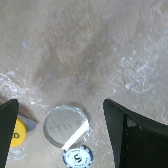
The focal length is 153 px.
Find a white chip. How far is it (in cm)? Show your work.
Location: (77, 157)
Edge pixels: (62, 156), (92, 156)
Apparent size = 92 − 62 = 30 px
Real size ≈ 4.0 cm
Distance = focal length × real size ÷ apparent size = 153 × 4.0 ÷ 30 = 20.4 cm
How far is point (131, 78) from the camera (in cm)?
16.7
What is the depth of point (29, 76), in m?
0.179
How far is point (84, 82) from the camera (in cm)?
17.4
